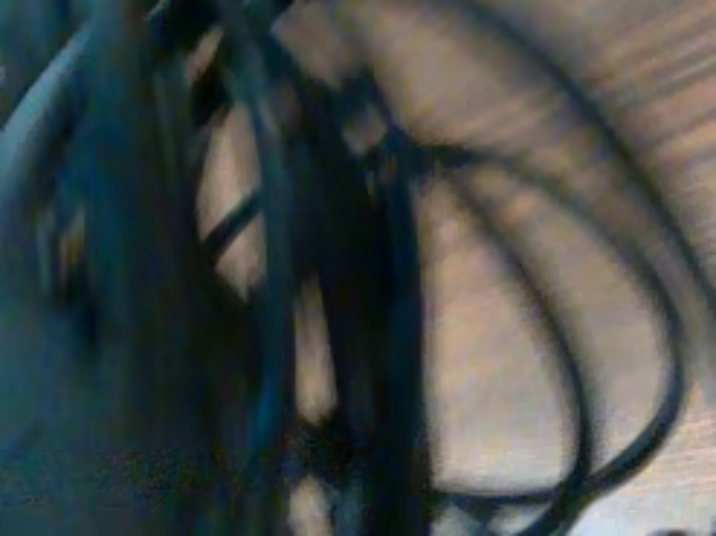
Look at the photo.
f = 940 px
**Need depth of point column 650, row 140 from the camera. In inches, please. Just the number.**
9.7

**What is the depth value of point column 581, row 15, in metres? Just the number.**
0.257

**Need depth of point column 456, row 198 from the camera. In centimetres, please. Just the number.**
30.0

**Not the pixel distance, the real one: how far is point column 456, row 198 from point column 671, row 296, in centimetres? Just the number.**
7.9

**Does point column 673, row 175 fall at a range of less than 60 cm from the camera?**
Yes

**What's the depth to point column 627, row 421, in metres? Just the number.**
0.262

